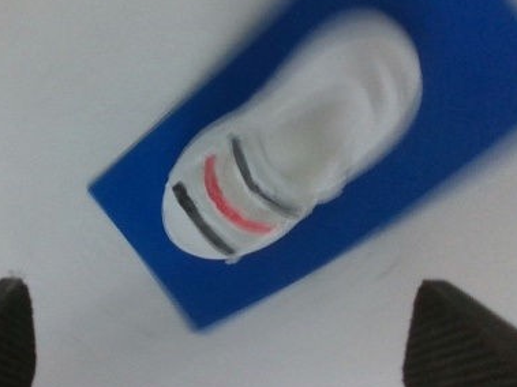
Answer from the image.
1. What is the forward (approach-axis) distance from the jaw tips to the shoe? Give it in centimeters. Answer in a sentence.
The remaining forward travel before the fingers are even with the shoe is 12cm.
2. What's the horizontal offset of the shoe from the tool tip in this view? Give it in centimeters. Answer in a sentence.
The left/right displacement of the shoe relative to the tool tip is 4cm right.
